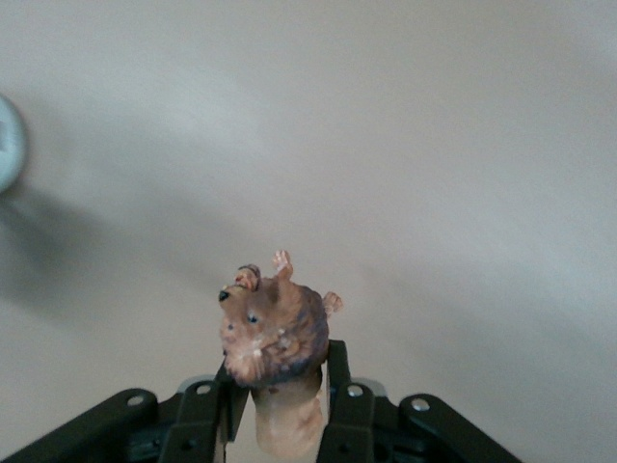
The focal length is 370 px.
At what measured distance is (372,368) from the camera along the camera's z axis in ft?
1.17

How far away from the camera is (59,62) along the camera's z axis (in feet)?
1.18

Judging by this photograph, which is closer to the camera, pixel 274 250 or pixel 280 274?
pixel 280 274

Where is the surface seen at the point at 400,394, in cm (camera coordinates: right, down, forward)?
(8.5, 15.3, 35.6)

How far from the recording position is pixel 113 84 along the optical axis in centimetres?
35.7

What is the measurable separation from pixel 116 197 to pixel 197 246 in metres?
0.10

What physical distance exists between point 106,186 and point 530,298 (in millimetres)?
416

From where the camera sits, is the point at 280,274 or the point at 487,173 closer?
the point at 280,274

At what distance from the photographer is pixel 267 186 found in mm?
351

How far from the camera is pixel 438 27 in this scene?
1.059 ft

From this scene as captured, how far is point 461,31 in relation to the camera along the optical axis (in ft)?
1.05

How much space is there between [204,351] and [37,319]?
0.18m

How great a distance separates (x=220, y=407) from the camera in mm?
112

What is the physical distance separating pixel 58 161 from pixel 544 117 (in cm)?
45.8

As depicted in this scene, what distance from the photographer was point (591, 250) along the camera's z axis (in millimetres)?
327

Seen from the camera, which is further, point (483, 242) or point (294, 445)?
point (483, 242)

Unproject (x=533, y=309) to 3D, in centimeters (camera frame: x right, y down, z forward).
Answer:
(20.1, 6.7, 33.6)

